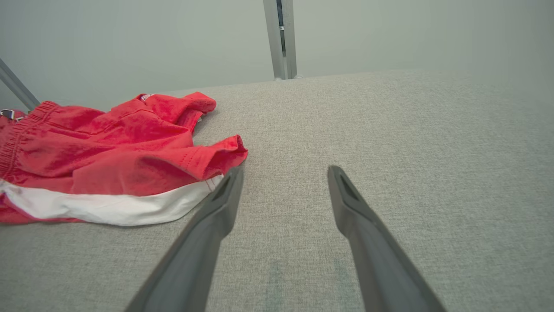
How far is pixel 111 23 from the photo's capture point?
2.073ft

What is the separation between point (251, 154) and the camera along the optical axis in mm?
249

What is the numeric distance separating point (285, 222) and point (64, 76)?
1.035m

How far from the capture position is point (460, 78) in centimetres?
34.4

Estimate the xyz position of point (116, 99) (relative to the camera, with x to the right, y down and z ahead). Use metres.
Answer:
(-0.620, -0.215, 0.808)

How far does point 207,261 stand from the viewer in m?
0.069

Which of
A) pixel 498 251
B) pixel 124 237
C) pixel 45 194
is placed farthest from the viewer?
pixel 45 194

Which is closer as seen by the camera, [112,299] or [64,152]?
[112,299]

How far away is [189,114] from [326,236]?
22.7cm

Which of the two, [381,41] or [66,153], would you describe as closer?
[66,153]

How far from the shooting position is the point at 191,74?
2.403 ft

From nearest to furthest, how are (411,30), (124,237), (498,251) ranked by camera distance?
1. (498,251)
2. (124,237)
3. (411,30)

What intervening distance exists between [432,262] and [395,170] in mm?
87

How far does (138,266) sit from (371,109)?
0.312 meters

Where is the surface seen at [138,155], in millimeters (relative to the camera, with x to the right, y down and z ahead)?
(-109, 0, 167)

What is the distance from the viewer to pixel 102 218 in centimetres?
19.2

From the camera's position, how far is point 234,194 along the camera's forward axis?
0.093m

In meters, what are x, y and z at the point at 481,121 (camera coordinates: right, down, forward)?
(0.252, -0.042, 0.256)

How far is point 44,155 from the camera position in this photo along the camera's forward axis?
23.4cm

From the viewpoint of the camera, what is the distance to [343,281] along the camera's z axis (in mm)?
152

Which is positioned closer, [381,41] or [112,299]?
[112,299]

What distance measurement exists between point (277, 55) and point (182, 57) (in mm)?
310

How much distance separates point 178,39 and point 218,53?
4.96 inches
